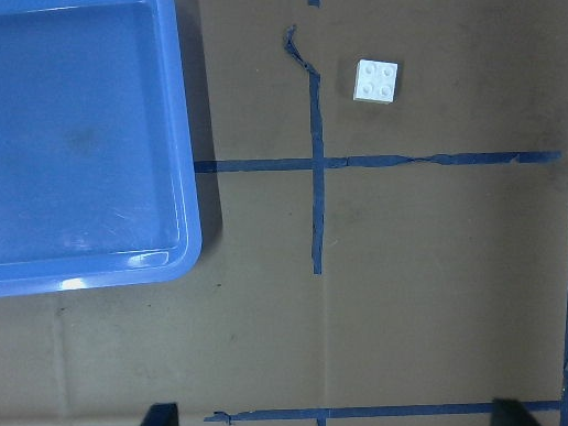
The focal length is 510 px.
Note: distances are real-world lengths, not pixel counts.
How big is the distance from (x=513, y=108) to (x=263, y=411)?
14.34 inches

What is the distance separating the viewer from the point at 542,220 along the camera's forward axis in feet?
1.532

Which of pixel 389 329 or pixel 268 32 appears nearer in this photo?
pixel 268 32

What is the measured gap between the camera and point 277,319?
1.573 feet

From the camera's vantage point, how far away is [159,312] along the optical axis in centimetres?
47.9

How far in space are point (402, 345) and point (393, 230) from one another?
0.111 meters

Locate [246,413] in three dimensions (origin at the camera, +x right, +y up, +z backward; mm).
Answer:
(-37, -194, -490)

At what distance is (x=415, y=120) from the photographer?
0.458 m

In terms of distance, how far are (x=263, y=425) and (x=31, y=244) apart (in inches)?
10.87

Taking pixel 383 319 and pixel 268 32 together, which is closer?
pixel 268 32

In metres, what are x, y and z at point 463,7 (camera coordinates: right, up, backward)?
(0.156, 0.179, -0.446)

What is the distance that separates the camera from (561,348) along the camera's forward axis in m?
0.481

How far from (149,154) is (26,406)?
27.2 centimetres

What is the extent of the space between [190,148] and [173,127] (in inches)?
0.86

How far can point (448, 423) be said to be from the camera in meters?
0.490

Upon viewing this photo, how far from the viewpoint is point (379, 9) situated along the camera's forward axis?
1.466 ft

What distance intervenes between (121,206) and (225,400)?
208 millimetres

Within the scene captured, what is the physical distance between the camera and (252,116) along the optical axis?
45.8 centimetres

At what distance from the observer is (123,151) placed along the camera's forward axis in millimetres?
462

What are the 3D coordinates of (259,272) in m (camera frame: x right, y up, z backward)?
(-0.023, -0.055, -0.474)
